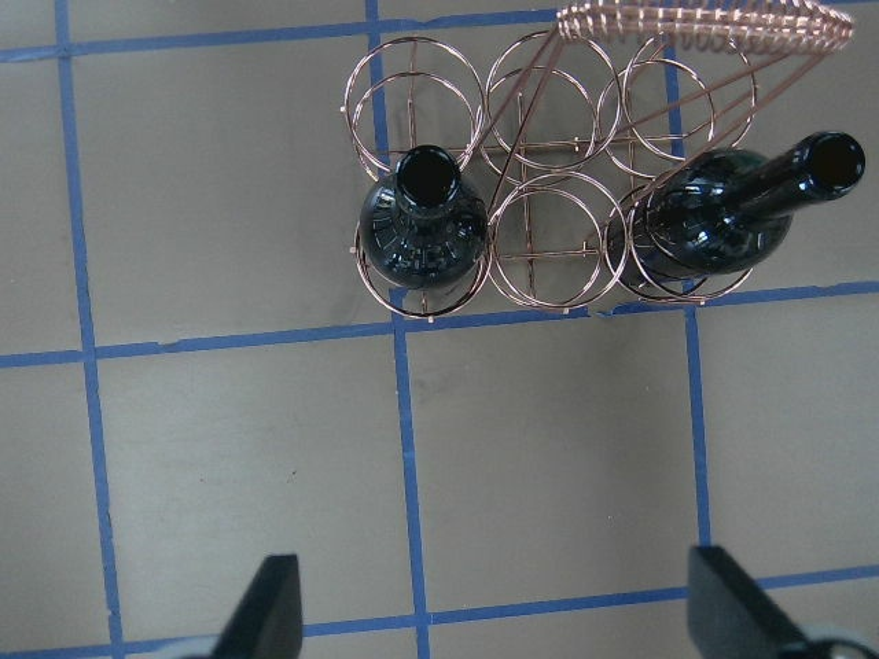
| the bottle at (422,216) relative to gripper | Left by 0.02 metres; up by 0.10 metres; forward by 0.11 metres. |
